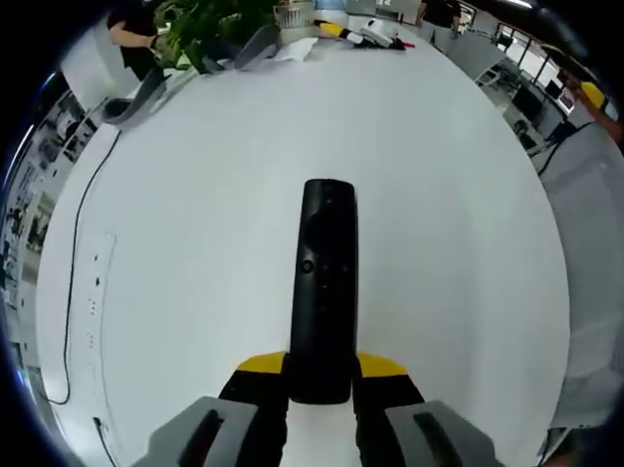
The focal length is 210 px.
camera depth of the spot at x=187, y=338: 12 centimeters
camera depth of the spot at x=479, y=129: 20 centimeters
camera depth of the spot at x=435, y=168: 17 centimeters
